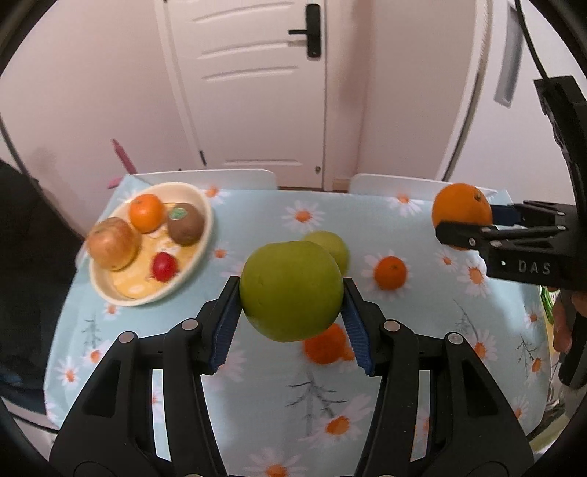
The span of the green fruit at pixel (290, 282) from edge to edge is 4.7 centimeters.
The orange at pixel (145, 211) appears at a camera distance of 25.9 centimeters.
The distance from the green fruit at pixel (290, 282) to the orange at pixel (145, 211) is 26.3 centimeters.
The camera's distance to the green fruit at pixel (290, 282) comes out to 8.9 centimeters.
